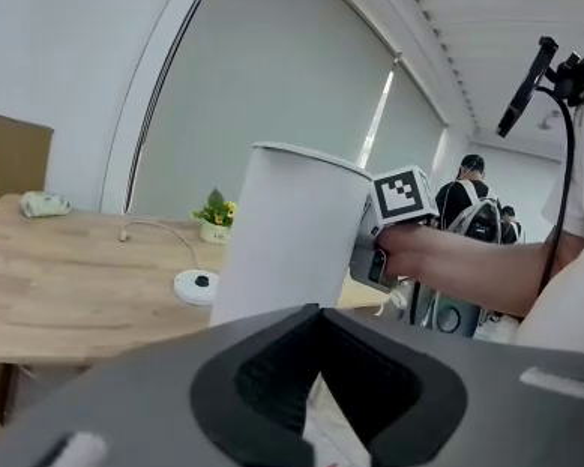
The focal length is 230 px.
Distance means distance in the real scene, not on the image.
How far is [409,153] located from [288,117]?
185.2cm

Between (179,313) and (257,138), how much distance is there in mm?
1120

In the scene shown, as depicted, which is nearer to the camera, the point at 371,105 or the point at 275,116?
the point at 275,116

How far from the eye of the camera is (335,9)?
1174mm

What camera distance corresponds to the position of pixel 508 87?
1.65 metres

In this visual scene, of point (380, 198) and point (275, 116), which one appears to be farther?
point (275, 116)

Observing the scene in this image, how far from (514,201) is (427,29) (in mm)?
3082

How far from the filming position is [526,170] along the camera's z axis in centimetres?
248.0

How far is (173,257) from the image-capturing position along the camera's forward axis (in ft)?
2.31

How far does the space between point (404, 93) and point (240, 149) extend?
198.4 centimetres

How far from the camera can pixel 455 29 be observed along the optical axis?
1283mm

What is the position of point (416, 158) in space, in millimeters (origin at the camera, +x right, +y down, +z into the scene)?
(1648, -970, 2608)

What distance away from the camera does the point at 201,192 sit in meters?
1.25

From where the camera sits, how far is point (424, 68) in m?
1.82

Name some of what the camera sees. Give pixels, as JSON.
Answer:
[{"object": "kettle", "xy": [290, 230]}]

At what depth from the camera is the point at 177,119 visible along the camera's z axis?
39.85 inches

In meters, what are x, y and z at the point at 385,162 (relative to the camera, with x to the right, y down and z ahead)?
(0.996, -0.746, 2.212)

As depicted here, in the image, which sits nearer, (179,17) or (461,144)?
(179,17)
